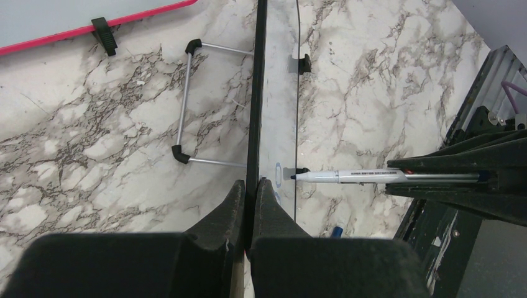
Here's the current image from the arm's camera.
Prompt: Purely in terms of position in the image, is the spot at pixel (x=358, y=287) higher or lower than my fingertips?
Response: Lower

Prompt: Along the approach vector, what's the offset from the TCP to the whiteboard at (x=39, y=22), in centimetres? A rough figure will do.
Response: 18 centimetres

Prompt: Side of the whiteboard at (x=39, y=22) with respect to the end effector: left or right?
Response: Left

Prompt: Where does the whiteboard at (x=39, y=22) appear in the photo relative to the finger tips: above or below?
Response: Above

